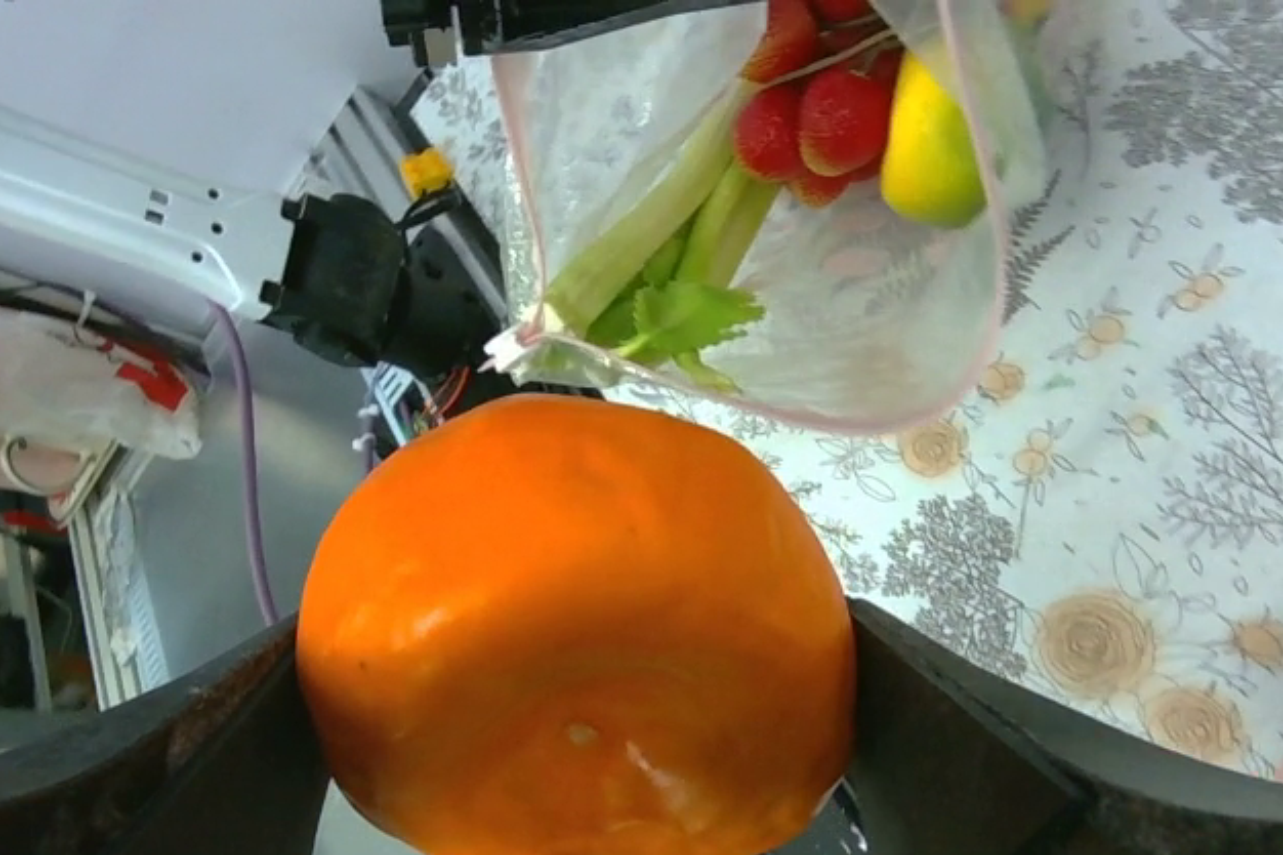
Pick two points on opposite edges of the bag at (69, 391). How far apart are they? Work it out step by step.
Actual span ≈ 10.9 cm
Endpoints: (57, 448), (83, 328)
Span in the image = √((83 − 57)² + (448 − 328)²) = 123 px
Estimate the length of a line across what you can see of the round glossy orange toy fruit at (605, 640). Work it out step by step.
Actual span ≈ 7.3 cm
Endpoints: (298, 627), (851, 651)
Span in the image = √((851 − 298)² + (651 − 627)²) = 554 px
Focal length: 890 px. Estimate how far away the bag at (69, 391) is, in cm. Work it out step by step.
Depth = focal length × actual span / span in the image = 890 × 10.9 / 123 = 78.9 cm
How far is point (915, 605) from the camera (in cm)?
38.7
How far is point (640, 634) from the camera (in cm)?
10.4
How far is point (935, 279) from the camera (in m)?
0.41
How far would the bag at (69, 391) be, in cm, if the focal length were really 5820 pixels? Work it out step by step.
Depth = focal length × actual span / span in the image = 5820 × 10.9 / 123 = 515.8 cm
